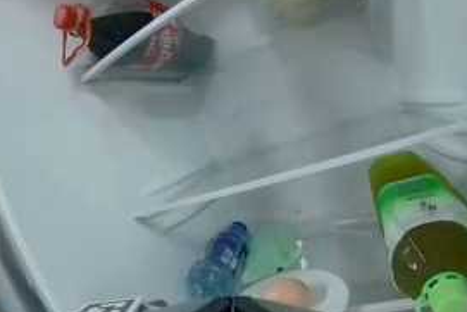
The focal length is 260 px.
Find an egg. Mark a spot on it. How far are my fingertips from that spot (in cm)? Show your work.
Where the fingertips would meet: at (218, 300), depth: about 10.7 cm
Egg: at (288, 292), depth: about 28.3 cm
Ahead = object depth - fingertip depth = 28.3 - 10.7 = 17.6 cm
Right of the fingertips: about 6.9 cm
Down from the fingertips: about 7.9 cm
Straight-line distance = sqrt(ahead^2 + right^2 + down^2) = sqrt(17.6^2 + 6.9^2 + 7.9^2) = 20.5 cm
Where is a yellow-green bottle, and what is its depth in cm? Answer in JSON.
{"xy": [426, 221], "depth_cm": 20.2}
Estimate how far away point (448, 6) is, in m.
0.158
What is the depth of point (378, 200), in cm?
30.1
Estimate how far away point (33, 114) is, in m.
0.246
